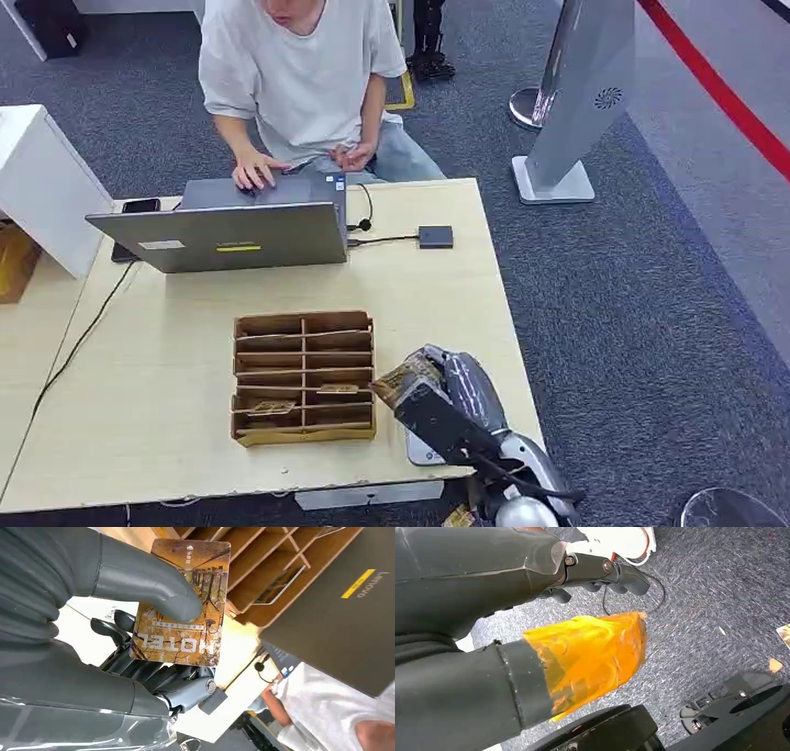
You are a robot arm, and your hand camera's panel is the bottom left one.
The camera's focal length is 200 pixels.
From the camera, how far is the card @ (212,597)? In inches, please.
Maybe 4.7 in.

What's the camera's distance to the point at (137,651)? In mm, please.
121 mm.

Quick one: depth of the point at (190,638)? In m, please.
Roughly 0.118 m from the viewpoint.

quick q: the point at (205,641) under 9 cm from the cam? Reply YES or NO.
NO

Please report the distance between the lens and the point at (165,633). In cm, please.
I'd say 11.9 cm.

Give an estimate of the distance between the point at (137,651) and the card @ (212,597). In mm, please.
The distance is about 54 mm.

